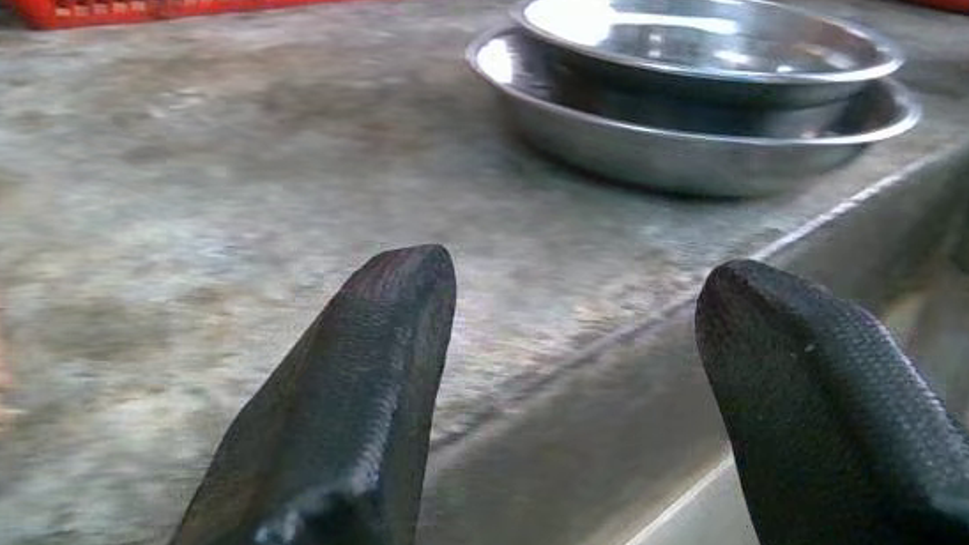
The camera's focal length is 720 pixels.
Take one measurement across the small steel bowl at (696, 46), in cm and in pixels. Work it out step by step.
Physical size ≈ 12.9 cm
Opposite edges: (522, 25), (893, 71)
Apparent size = √((893 − 522)² + (71 − 25)²) = 374 px
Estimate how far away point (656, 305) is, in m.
0.189
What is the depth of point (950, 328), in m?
0.391
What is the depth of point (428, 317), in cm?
8.6
